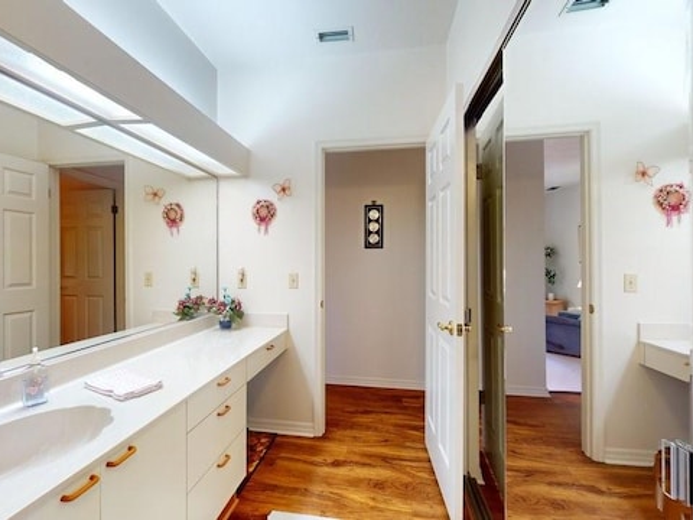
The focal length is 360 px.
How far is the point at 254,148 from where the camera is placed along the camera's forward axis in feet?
8.60

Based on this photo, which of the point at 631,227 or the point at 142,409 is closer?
the point at 631,227

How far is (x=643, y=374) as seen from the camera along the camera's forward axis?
23.9 inches

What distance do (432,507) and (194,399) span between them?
1.34 meters

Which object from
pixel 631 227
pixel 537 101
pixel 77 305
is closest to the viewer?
pixel 631 227

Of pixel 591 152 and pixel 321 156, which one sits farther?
pixel 321 156

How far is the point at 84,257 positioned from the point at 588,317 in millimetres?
1972

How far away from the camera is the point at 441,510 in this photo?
6.00 ft

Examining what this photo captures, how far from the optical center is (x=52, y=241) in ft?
4.72

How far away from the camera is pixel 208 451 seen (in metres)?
1.48

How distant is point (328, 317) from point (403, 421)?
1.26 metres

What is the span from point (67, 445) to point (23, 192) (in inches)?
38.0

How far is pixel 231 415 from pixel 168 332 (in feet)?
2.38

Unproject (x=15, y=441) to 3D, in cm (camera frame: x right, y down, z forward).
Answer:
(-103, 56, 105)

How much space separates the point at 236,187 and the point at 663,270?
2.49 m

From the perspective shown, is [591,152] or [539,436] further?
[539,436]

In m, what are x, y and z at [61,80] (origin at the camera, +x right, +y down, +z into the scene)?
(-1.00, -0.63, 1.19)

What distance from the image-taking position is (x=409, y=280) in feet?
11.7

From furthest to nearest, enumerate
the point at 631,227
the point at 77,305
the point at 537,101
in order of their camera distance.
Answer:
the point at 77,305, the point at 537,101, the point at 631,227

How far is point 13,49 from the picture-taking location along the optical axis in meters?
0.99

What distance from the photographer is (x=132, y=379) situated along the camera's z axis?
138cm

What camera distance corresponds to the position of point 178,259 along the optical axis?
2.32 metres

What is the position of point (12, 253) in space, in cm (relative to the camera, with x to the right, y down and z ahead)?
(-126, -2, 127)
